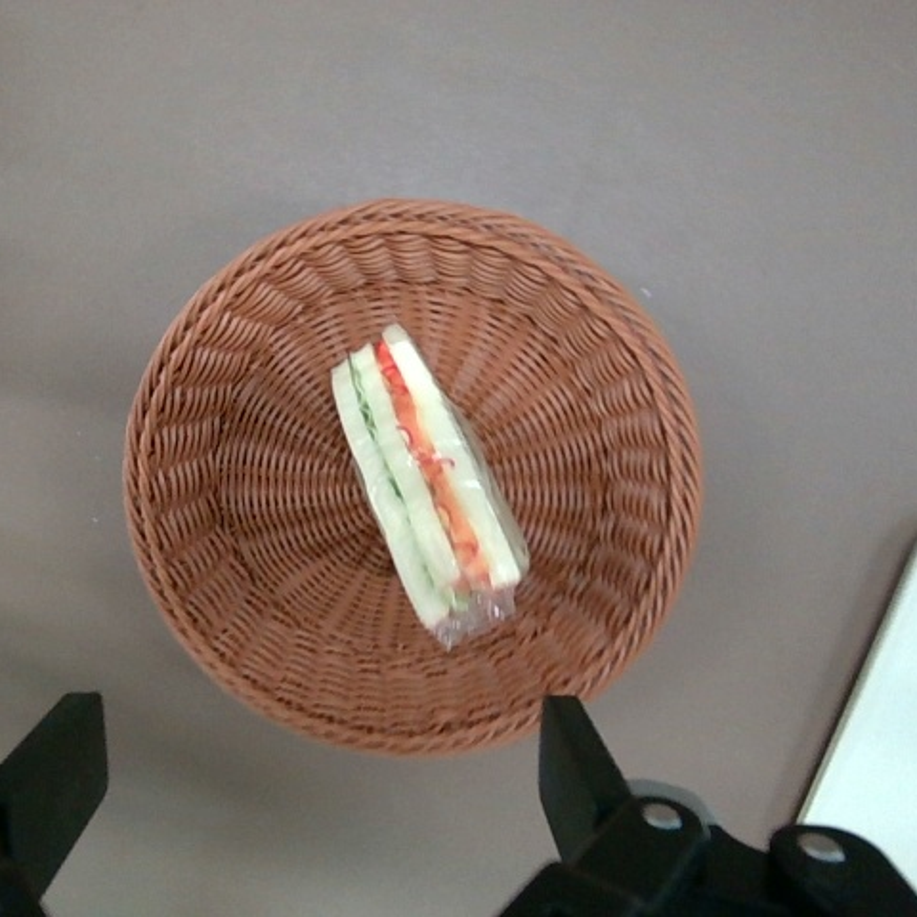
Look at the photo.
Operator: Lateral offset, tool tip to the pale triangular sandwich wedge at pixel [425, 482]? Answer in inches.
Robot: 1.2 in right
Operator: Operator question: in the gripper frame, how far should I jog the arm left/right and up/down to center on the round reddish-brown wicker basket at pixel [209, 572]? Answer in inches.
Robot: 3.3 in left / 1.9 in down
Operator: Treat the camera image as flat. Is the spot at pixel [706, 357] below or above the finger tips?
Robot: above
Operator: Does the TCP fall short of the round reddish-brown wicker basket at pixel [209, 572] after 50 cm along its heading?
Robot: no
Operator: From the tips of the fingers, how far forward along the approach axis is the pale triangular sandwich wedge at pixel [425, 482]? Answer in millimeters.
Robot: ~170 mm
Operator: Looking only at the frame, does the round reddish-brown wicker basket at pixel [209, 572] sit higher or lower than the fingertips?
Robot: higher
